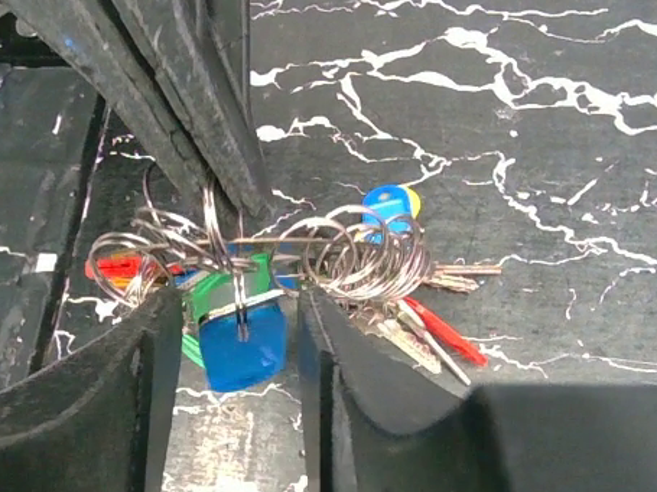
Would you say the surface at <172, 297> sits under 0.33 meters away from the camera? Yep.
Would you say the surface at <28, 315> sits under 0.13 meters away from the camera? Nope.
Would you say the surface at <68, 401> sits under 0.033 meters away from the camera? Nope.
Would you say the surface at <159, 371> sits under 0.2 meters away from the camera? Yep.
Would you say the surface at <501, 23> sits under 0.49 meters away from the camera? Yep.
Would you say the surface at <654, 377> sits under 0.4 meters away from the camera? Yep.
